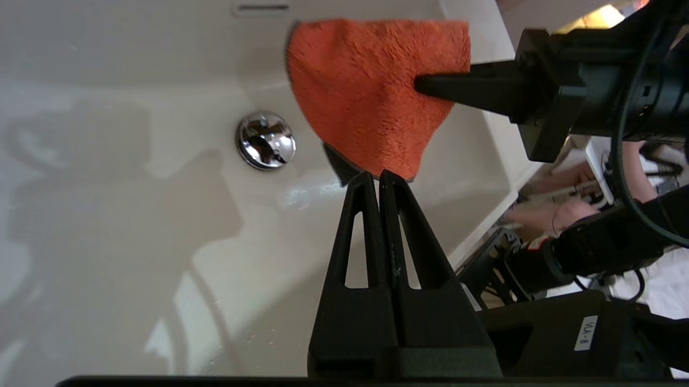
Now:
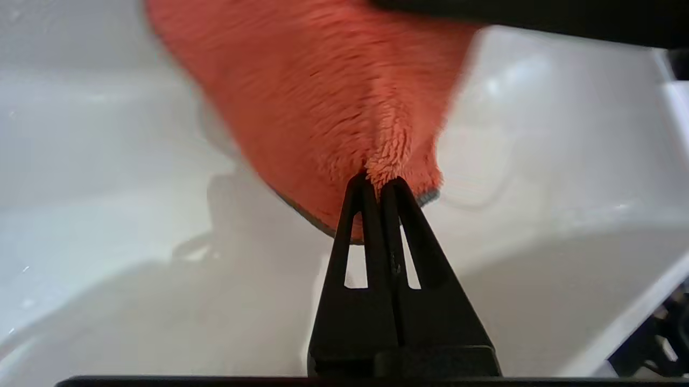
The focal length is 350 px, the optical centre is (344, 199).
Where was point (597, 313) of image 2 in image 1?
[454, 243]
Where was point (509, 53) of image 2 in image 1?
hidden
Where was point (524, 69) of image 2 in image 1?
hidden
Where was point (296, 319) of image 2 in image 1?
[264, 266]
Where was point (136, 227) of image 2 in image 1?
[144, 198]
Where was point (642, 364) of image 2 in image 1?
[487, 291]
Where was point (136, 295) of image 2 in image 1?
[149, 248]
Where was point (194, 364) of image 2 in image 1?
[195, 298]
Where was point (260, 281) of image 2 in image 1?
[237, 240]
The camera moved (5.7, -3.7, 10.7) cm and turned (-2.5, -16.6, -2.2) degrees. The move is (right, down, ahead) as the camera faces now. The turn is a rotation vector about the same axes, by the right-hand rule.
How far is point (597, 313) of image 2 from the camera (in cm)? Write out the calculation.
Same point in image 1: (454, 243)
Lens distortion: small
Without the rotation = (454, 243) rotated by (2.5, 16.6, 2.2) degrees = (578, 240)
Shift in y = 240 - 313 = -73 px
Pixels from centre = 240 - 199 = 41 px
Depth = (focal length * move down - pixels from centre * move ahead) / shift = (350 * (-3.7) - 41 * 10.7) / (-73) = (-1295 - 438.7) / (-73) = -1733.7 / (-73) = 23.7 cm
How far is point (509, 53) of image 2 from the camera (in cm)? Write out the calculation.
Same point in image 1: hidden, so can't triangulate
Depth by eye ~ 35.7 cm
